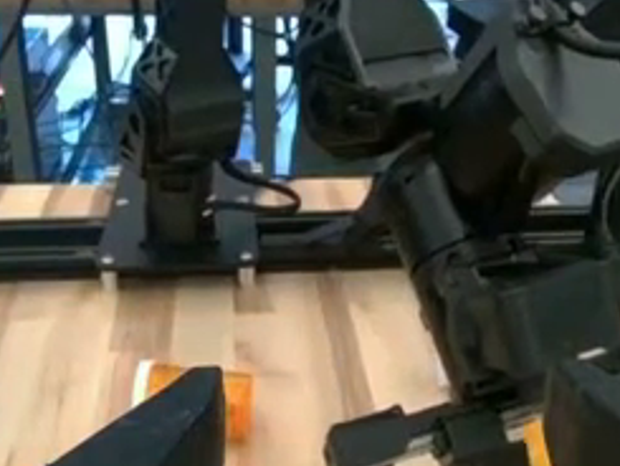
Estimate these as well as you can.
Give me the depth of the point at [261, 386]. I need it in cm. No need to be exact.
54
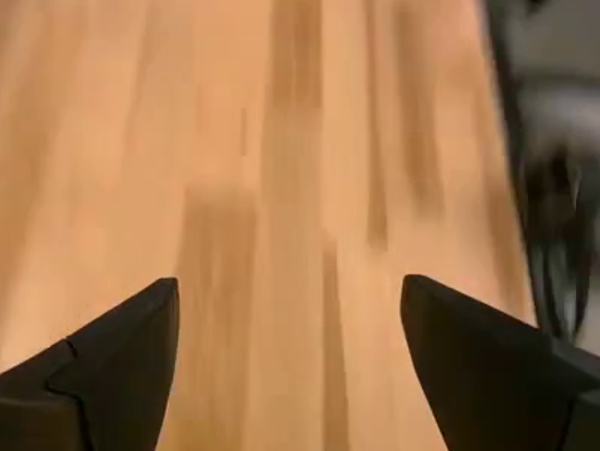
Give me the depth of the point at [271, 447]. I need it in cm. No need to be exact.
27
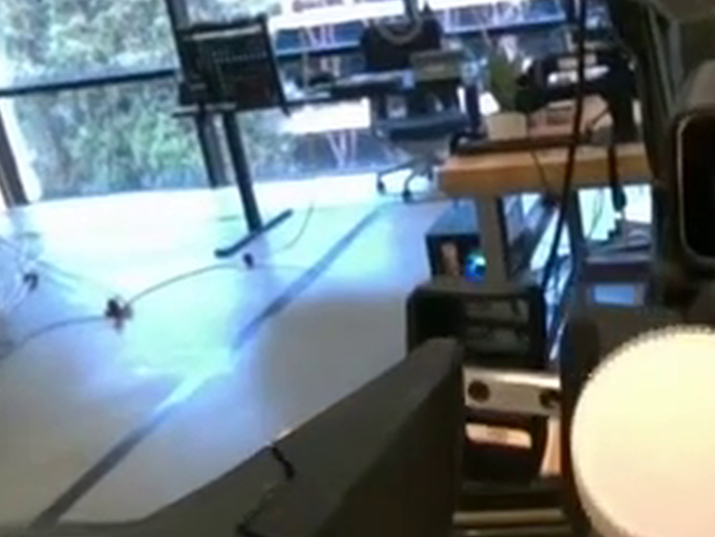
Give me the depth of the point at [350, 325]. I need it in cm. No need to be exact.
326
